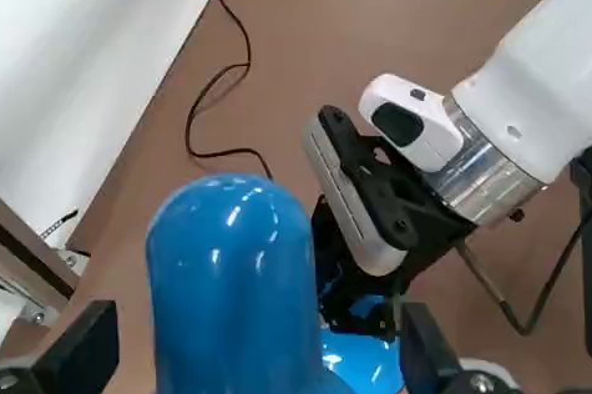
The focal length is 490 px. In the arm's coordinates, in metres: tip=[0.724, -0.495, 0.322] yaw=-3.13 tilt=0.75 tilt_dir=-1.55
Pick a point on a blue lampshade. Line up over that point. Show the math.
Blue lampshade: pixel (236, 283)
Where the gripper would land: (262, 309)
Error right in the picture ≈ -0.006 m
Error up in the picture ≈ -0.001 m
Picture right, in the arm's axes = (cos(yaw), sin(yaw)) = (cos(-3.13), sin(-3.13)) = (-1.000, -0.012)
Picture up, in the arm's axes = (-sin(yaw), cos(yaw)) = (0.012, -1.000)
Move = error right × picture right + error up × picture up = -0.006 × (-1.000, -0.012) + (-0.001) × (0.012, -1.000) = (0.006, 0.001) m
Goal = tip + move = (0.724, -0.495) + (0.006, 0.001) = (0.730, -0.494) m
Length of the move = √(0.006² + 0.001²) = 0.006 m
Lined up to begin with (within 0.02 m)? 0.006 < 0.02, so yes
